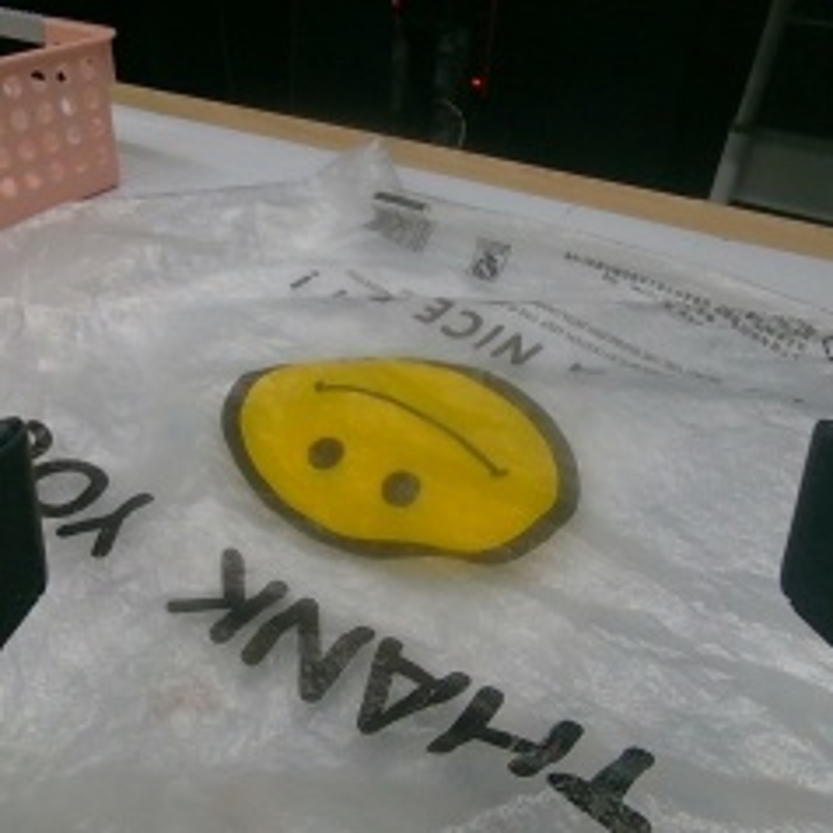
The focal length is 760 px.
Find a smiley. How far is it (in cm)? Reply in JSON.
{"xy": [397, 456], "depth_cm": 24.2}
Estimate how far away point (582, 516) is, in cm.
22.7
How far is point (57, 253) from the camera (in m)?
0.369
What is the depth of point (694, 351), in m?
0.294
